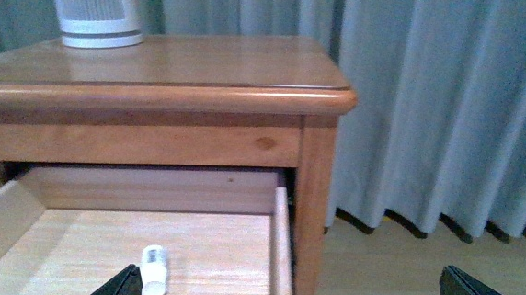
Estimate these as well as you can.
Input: 0.2 meters forward along the gripper axis — would that still leave it short of the wooden furniture leg located at (318, 135)? Yes or no?
Output: yes
Input: can u tell if the wooden furniture leg located at (318, 135) is left or right of gripper
Tell me briefly.
Output: Measured against the claw, the wooden furniture leg located at (318, 135) lies right.
